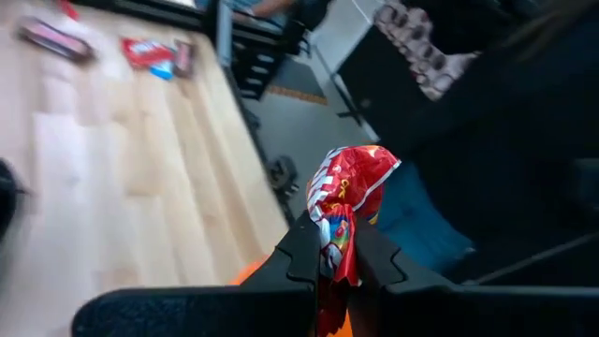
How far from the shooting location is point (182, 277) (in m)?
0.382

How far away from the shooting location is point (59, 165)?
384 millimetres

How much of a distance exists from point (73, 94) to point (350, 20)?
2.759 metres

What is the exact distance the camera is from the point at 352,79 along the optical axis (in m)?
2.737

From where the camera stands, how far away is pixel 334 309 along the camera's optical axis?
0.084 m

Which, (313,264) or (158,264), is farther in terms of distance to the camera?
(158,264)

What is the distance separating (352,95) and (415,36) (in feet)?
2.341

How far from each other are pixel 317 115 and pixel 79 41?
1.968m

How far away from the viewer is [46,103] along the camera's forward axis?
0.423 meters

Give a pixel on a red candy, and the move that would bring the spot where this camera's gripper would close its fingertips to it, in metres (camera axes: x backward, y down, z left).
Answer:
[345, 211], offset (0.012, -0.006, -0.004)

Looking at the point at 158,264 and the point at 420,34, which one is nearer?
the point at 158,264

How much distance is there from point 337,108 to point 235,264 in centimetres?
232.8

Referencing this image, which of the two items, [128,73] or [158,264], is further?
[128,73]

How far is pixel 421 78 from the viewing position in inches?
86.91

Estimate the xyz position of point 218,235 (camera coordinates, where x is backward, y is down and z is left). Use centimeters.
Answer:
(-44.3, 9.4, 12.2)

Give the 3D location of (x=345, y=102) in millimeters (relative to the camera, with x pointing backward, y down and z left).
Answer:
(-2762, -627, -397)

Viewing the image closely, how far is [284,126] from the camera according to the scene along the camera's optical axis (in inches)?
81.52

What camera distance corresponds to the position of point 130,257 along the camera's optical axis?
0.365m
